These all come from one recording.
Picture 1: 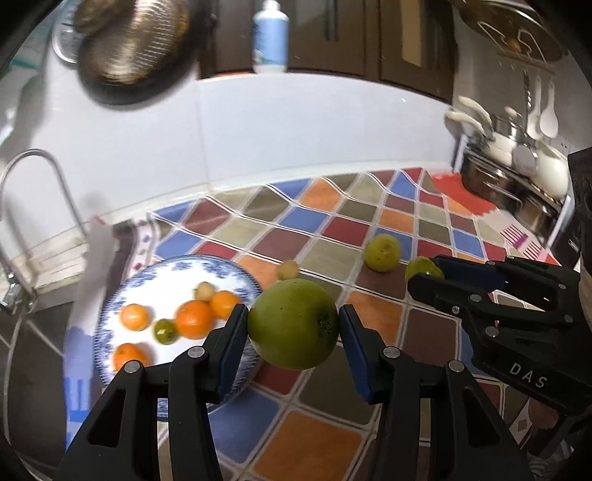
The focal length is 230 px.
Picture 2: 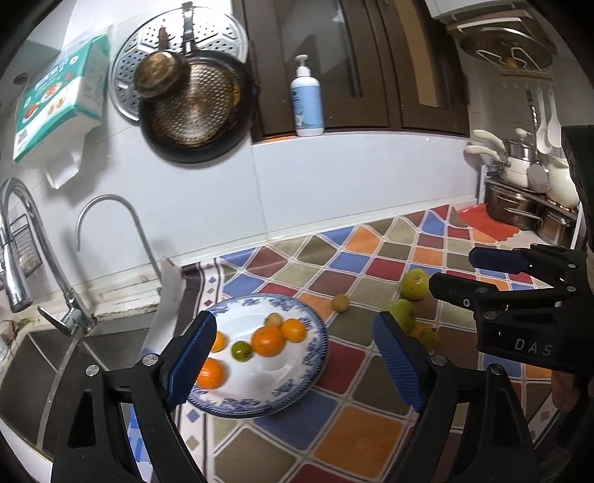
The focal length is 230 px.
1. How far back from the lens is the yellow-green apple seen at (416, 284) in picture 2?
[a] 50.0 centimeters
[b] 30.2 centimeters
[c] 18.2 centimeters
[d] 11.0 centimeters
b
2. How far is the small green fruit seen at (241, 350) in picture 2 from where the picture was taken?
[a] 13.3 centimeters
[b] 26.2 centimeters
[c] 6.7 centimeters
b
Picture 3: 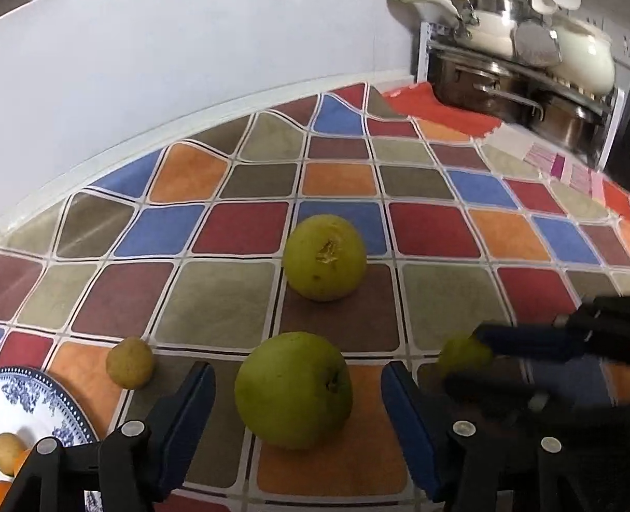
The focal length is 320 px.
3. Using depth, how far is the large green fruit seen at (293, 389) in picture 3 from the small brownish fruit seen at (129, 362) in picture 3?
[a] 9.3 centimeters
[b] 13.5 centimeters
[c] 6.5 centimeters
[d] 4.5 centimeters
a
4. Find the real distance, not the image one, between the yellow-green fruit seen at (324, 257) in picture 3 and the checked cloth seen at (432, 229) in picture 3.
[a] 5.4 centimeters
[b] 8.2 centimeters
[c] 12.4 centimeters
c
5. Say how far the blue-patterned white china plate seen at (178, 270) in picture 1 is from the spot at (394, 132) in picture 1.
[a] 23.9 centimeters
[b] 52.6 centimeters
b
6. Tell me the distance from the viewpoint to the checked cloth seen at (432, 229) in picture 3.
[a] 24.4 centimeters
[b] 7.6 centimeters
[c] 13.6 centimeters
a
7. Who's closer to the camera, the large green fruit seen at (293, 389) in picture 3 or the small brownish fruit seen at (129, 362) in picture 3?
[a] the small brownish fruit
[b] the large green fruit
b
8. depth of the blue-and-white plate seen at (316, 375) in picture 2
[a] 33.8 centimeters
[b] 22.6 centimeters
b
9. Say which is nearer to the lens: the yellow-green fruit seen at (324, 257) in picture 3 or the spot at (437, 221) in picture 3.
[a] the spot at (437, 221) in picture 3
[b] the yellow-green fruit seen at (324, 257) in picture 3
b
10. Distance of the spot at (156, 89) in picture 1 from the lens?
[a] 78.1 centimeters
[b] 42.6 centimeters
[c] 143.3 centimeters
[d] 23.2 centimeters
d
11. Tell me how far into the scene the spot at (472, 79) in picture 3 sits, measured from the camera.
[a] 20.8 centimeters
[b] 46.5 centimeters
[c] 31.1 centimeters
b
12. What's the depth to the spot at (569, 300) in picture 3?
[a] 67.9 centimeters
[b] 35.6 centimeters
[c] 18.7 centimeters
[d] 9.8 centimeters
c
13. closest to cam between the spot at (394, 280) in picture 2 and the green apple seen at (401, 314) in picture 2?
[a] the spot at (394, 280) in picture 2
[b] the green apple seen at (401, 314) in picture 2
b
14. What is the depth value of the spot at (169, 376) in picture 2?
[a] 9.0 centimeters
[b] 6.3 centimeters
b
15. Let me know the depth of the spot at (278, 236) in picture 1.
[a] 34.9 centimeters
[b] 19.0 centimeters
a
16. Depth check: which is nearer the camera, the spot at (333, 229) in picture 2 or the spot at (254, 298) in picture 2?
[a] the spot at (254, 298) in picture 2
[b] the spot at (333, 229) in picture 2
a
